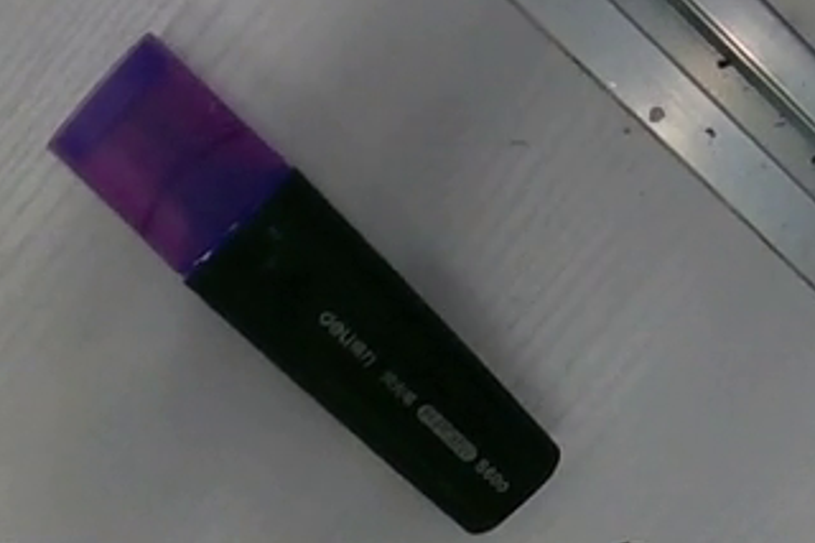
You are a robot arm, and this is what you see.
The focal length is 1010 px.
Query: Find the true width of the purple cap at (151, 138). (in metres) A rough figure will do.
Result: Maybe 0.03 metres.
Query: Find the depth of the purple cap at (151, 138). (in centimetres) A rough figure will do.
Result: Roughly 16 centimetres from the viewpoint.
